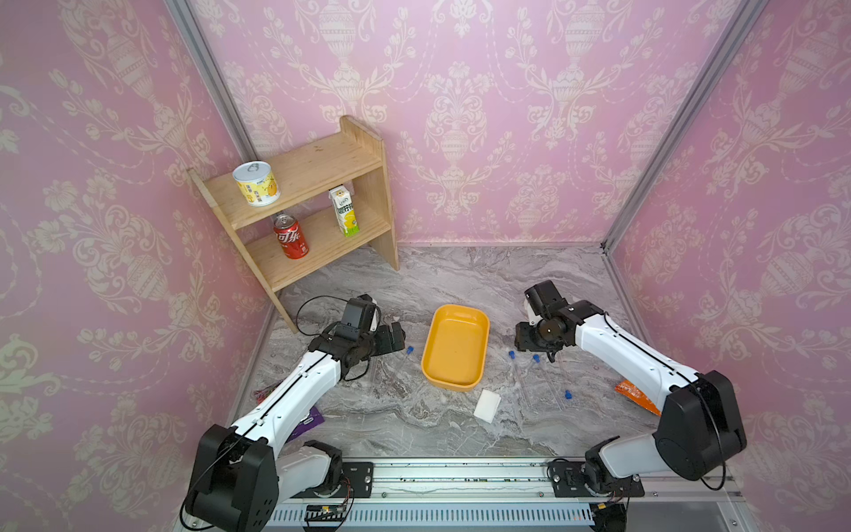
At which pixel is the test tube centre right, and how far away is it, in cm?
(511, 354), 94.8 cm
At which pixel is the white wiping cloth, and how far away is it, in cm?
(488, 403), 86.3 cm
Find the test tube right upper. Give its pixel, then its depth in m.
(536, 357), 0.947 m
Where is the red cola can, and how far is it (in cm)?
(287, 228), 82.1 cm
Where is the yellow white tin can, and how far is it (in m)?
(256, 180), 0.675 m
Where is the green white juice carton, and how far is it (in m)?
(341, 197), 0.865 m
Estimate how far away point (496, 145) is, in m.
0.956
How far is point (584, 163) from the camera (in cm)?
100.3
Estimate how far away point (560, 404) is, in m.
0.856
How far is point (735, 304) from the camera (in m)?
0.754
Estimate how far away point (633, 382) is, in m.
0.511
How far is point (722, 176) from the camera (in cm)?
78.7
